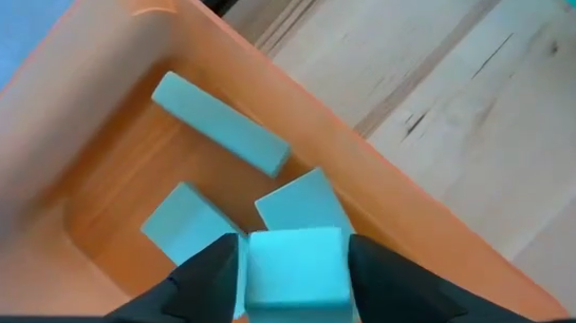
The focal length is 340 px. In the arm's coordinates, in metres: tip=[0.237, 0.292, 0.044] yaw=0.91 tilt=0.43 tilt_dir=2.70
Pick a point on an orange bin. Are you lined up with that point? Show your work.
Orange bin: at (54, 136)
Spot straight below the gripper: (299, 251)
Gap right in the picture ≈ -0.100 m
Gap up in the picture ≈ 0.044 m
Picture right, in the arm's axes = (cos(yaw), sin(yaw)) = (cos(0.91), sin(0.91)) = (0.614, 0.790)
Picture up, in the arm's axes = (-sin(yaw), cos(yaw)) = (-0.790, 0.614)
Move = gap right * picture right + gap up * picture up = -0.100 * (0.614, 0.790) + 0.044 * (-0.790, 0.614) = (-0.096, -0.052) m
Goal = tip + move = (0.237, 0.292) + (-0.096, -0.052) = (0.141, 0.240) m
Length of the move = sqrt((-0.096)^2 + (-0.052)^2) = 0.109 m
Lined up (within 0.02 m)? 0.109 >= 0.02, so no
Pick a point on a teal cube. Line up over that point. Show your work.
Teal cube: at (296, 279)
Spot straight below the gripper: (299, 251)
Gap right in the picture ≈ 0.000 m
Gap up in the picture ≈ -0.006 m
Picture right, in the arm's axes = (cos(yaw), sin(yaw)) = (cos(0.91), sin(0.91)) = (0.614, 0.790)
Picture up, in the arm's axes = (-sin(yaw), cos(yaw)) = (-0.790, 0.614)
Move = gap right * picture right + gap up * picture up = 0.000 * (0.614, 0.790) + (-0.006) * (-0.790, 0.614) = (0.005, -0.004) m
Goal = tip + move = (0.237, 0.292) + (0.005, -0.004) = (0.242, 0.288) m
Length of the move = sqrt(0.005^2 + (-0.004)^2) = 0.006 m
Lined up before moving (within 0.02 m)? 0.006 < 0.02, so yes
